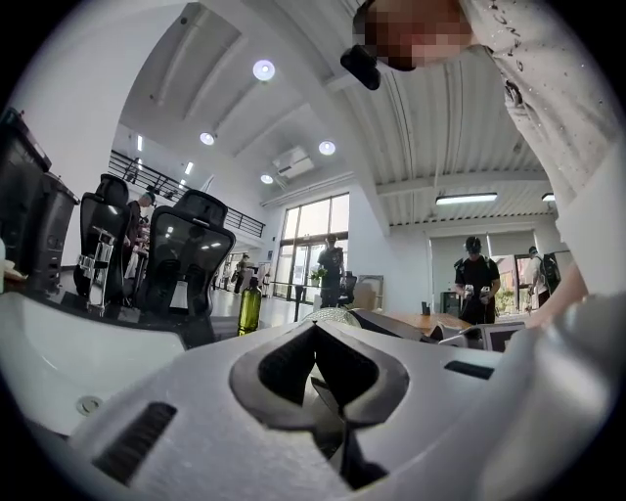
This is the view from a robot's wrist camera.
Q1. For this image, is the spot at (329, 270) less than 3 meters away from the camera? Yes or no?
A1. Yes.

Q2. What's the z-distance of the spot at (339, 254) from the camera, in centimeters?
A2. 217.8 centimeters.

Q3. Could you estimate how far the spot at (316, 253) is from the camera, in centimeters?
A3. 465.8 centimeters.

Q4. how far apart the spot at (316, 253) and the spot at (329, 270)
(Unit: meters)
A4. 2.585 meters.

